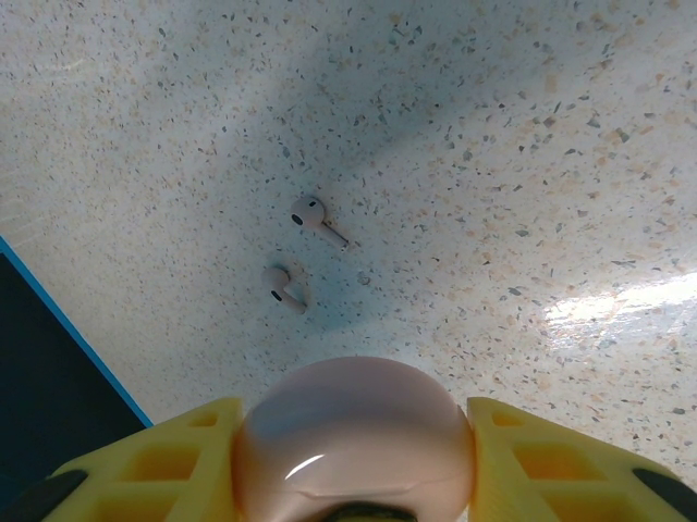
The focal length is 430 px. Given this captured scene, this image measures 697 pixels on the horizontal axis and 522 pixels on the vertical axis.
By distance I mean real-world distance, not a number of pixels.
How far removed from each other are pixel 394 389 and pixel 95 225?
1.142ft

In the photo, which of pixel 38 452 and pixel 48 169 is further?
pixel 38 452

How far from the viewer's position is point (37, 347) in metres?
0.548

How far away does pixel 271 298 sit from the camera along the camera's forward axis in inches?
10.37

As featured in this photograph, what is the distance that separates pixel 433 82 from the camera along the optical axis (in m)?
0.147

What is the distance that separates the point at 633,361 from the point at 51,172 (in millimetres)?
406

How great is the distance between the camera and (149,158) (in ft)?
0.848

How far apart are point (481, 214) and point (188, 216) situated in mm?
184

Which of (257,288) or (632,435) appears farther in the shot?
(257,288)

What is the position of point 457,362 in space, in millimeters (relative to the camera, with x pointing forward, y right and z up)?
(207, 53, -47)

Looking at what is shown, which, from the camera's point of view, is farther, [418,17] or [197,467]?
[418,17]

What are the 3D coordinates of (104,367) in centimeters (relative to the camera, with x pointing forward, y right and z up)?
(57.9, -33.7, -13.9)

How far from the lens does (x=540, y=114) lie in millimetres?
135

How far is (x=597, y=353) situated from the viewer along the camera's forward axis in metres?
0.166

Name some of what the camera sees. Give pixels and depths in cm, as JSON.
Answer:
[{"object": "pale pink charging case", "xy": [354, 436], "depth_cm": 7.2}]

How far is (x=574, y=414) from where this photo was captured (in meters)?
0.186

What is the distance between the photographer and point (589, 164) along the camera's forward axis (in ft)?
0.441

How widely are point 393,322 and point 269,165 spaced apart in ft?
0.327
